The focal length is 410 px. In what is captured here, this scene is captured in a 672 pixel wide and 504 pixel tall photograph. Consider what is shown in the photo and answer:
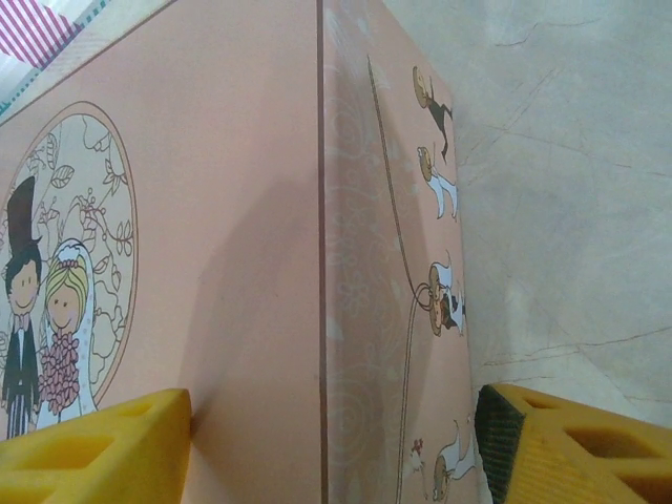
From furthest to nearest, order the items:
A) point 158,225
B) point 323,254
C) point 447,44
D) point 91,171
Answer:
1. point 447,44
2. point 91,171
3. point 158,225
4. point 323,254

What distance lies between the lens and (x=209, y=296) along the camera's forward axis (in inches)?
3.61

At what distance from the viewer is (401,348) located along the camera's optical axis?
0.296 ft

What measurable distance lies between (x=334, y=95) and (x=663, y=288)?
10.6 centimetres

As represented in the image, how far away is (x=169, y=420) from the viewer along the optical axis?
79 mm

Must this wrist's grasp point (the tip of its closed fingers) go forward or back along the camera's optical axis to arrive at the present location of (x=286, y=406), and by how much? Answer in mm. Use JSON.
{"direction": "back", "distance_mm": 18}

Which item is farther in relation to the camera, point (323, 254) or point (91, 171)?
point (91, 171)

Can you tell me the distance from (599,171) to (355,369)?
105 mm

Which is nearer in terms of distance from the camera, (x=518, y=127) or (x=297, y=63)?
(x=297, y=63)

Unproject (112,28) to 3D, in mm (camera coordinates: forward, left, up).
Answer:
(329, 176, 181)

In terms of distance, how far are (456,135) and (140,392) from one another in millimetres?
133

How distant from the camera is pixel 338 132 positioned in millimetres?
80

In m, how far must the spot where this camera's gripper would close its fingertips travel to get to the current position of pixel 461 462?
0.046

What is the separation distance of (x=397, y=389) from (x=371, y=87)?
0.219ft

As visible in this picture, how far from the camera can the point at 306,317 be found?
76 millimetres

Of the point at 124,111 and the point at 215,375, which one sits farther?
the point at 124,111

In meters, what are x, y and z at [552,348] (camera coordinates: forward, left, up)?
(0.128, -0.069, -0.030)

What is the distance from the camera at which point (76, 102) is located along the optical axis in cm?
14.1

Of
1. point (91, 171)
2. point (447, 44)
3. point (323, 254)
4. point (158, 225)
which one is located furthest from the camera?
point (447, 44)

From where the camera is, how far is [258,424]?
7.8 cm

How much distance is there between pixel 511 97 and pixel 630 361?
0.093 metres

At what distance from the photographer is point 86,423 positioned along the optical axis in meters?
0.074

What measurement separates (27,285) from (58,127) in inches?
2.25

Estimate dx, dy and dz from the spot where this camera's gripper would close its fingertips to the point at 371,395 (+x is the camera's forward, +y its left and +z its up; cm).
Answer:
(-1.6, -0.6, 0.9)

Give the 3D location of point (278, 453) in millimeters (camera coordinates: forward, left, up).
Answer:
(75, 9, -36)

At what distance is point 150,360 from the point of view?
10.0 centimetres

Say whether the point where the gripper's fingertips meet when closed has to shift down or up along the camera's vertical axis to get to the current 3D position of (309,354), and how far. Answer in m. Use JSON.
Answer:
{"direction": "up", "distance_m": 0.017}
